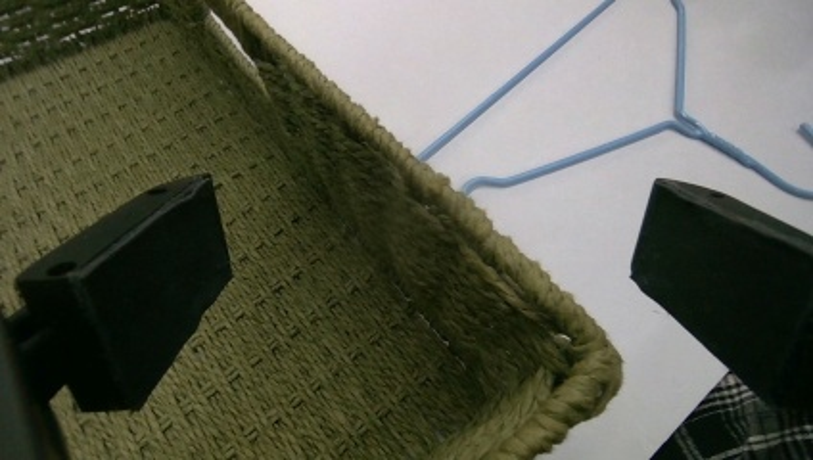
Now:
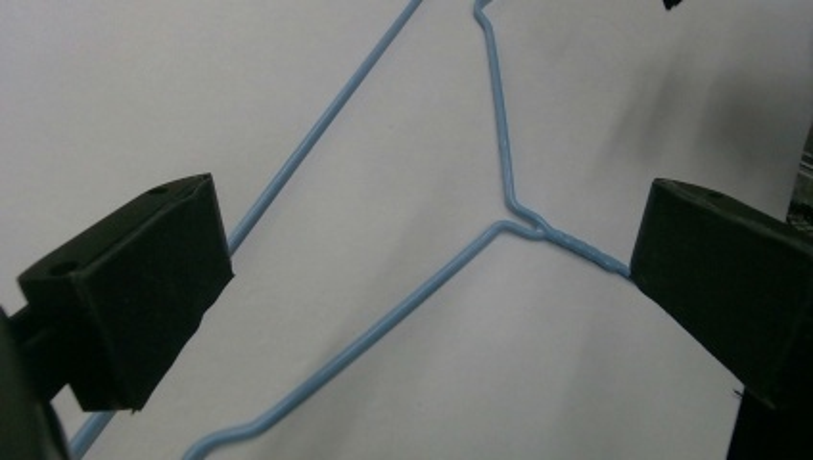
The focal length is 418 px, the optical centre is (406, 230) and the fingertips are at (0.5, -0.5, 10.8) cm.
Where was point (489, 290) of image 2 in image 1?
[655, 155]
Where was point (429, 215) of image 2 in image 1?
[619, 108]
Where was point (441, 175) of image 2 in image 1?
[630, 89]
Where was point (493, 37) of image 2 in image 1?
[684, 12]
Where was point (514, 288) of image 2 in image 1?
[672, 159]
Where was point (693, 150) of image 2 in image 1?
out of view
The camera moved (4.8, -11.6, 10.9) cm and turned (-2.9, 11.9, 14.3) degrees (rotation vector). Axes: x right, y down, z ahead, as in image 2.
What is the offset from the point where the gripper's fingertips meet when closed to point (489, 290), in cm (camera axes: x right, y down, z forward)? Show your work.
Match in image 1: (655, 155)
Lens distortion: small
Without the rotation = (655, 155) rotated by (2.9, -11.9, -14.3) degrees = (526, 96)
Shift in y = 96 - 290 = -194 px
Pixels from centre = 96 - 230 = -134 px
Depth = (focal length * move down - pixels from centre * move ahead) / shift = (418 * (-11.6) - (-134) * 10.9) / (-194) = (-4848.8 - (-1460.6)) / (-194) = -3388.2 / (-194) = 17.5 cm
Right of the camera = (x - centre x) * depth / focal length = (489 - 406) * 17.5 / 418 = 3.5 cm
Down from the camera = (y - centre y) * depth / focal length = (290 - 230) * 17.5 / 418 = 2.5 cm
Offset = (right, down, depth) - fingertips = (3.5, 2.5, 17.5) - (0.5, -0.5, 10.8) = (3.0, 3.0, 6.7) cm
Is that point where the fingertips would close? no
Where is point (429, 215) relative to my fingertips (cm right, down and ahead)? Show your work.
Match in image 1: (619, 108)
Lens distortion: small
Without the rotation = (619, 108) rotated by (2.9, -11.9, -14.3) degrees = (486, 58)
Shift in y = 58 - 215 = -157 px
Pixels from centre = 58 - 230 = -172 px
Depth = (focal length * move down - pixels from centre * move ahead) / shift = (418 * (-11.6) - (-172) * 10.9) / (-157) = (-4848.8 - (-1874.8)) / (-157) = -2974 / (-157) = 18.9 cm
Right of the camera = (x - centre x) * depth / focal length = (429 - 406) * 18.9 / 418 = 1.0 cm
Down from the camera = (y - centre y) * depth / focal length = (215 - 230) * 18.9 / 418 = -0.7 cm
Offset = (right, down, depth) - fingertips = (1.0, -0.7, 18.9) - (0.5, -0.5, 10.8) = (0.5, -0.2, 8.1) cm
Is that point where the fingertips would close? no
